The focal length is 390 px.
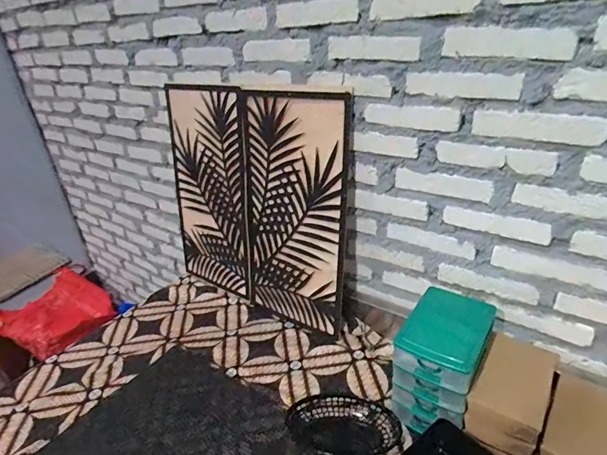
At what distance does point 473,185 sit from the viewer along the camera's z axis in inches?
28.44

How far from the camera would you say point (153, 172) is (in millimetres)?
1356

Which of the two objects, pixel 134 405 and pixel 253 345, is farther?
pixel 253 345

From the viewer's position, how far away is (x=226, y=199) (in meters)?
1.06

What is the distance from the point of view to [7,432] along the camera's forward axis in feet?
2.63

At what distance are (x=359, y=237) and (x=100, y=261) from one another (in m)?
1.50

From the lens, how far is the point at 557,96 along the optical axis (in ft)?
1.94

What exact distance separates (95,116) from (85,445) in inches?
41.11

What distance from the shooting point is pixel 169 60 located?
1050 mm

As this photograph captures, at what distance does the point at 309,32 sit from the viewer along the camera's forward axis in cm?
77.4

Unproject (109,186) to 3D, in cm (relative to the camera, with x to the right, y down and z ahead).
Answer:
(-76.3, -16.1, 154.2)

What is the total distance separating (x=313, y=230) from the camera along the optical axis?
936 millimetres

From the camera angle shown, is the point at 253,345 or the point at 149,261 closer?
the point at 253,345

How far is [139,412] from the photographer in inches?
32.96

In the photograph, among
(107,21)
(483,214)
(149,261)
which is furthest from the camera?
(149,261)

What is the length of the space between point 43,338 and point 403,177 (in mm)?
1664

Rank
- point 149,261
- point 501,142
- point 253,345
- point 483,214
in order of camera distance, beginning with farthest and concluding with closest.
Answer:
1. point 149,261
2. point 253,345
3. point 483,214
4. point 501,142

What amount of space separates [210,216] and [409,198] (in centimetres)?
59.3

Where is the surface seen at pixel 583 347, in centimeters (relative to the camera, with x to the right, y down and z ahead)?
(52.0, 22.3, 72.7)

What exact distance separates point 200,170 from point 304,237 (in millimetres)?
361

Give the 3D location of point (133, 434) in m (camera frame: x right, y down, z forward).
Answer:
(-0.344, 0.421, 0.795)

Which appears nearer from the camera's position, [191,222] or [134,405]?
[134,405]

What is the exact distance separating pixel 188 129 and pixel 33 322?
4.182ft
